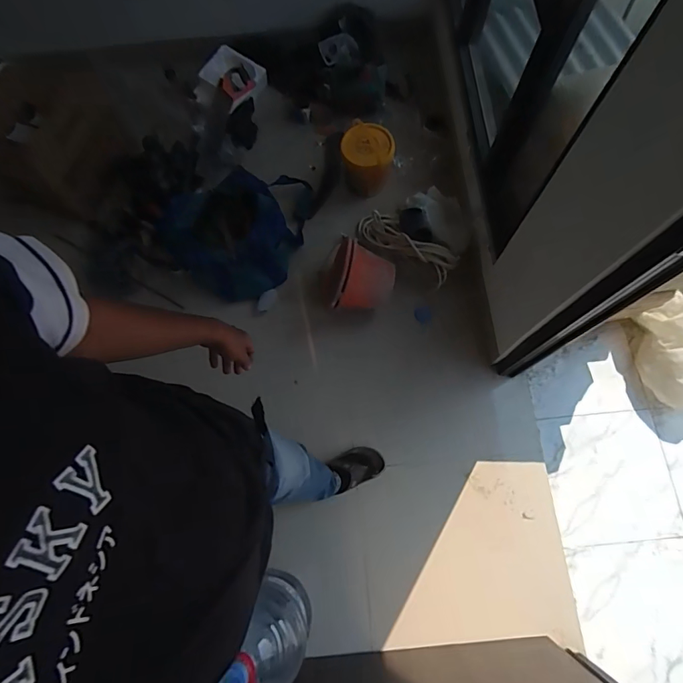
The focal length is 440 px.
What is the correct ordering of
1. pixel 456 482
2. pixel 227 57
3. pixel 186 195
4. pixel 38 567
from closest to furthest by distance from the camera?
1. pixel 38 567
2. pixel 456 482
3. pixel 186 195
4. pixel 227 57

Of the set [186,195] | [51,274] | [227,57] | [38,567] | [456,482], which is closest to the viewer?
[38,567]

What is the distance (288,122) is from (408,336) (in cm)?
98.3

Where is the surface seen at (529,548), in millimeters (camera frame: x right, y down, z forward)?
(561, 617, 1302)

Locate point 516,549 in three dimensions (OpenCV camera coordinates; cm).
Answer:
(52.1, 61.9, 130.4)

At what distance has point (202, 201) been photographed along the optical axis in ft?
5.013

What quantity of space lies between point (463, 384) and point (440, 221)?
59.2 cm

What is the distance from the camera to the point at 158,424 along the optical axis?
1.200 ft

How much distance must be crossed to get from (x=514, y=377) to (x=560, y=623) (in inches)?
27.99

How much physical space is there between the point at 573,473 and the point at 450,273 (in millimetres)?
756

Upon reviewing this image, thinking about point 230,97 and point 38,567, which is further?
point 230,97

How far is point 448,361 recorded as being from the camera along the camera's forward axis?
149.8cm

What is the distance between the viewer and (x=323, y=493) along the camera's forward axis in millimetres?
1261

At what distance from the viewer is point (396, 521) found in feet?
4.581

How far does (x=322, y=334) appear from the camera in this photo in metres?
1.523

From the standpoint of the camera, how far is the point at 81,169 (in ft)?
5.187

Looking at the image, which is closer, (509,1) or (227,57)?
(509,1)

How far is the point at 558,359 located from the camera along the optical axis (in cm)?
152.1

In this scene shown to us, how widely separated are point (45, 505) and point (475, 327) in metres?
1.380

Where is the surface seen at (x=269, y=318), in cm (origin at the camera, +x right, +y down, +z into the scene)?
(-25.2, -8.1, 153.5)

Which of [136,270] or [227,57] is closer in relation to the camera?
[136,270]

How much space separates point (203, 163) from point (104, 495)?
1.672m

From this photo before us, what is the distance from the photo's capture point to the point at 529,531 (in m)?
1.312
